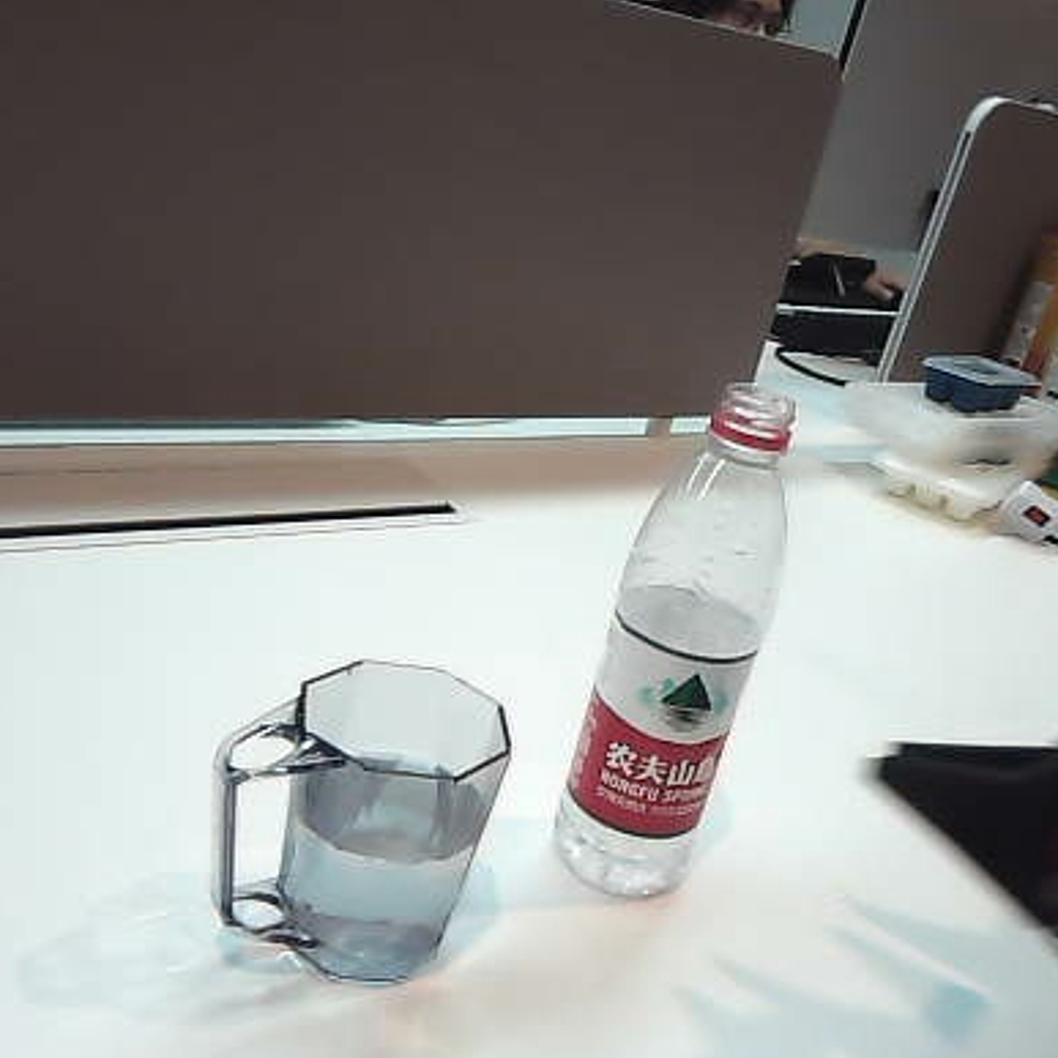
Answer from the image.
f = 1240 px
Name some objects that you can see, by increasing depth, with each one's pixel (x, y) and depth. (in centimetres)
1. clear glass mug: [395, 772], 43.8 cm
2. plastic water bottle: [698, 591], 50.0 cm
3. blue plastic box: [969, 384], 114.4 cm

